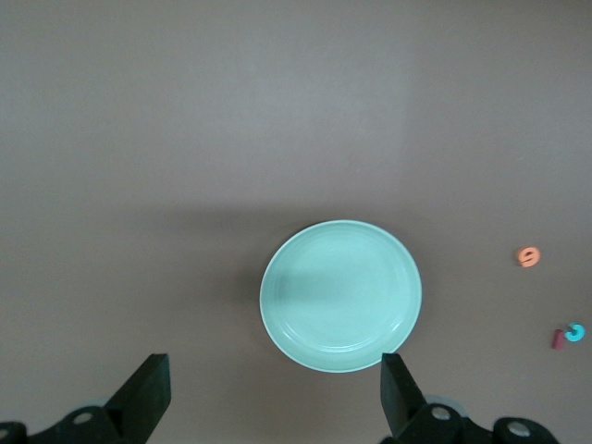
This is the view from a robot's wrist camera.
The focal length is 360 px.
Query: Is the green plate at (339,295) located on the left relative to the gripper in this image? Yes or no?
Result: No.
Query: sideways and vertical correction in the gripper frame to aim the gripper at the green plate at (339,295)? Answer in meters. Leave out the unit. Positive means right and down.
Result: 0.062, 0.053
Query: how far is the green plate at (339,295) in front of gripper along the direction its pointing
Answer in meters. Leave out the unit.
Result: 0.293
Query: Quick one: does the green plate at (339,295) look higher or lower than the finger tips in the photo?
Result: Higher.
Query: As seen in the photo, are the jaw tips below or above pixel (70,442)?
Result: Above.
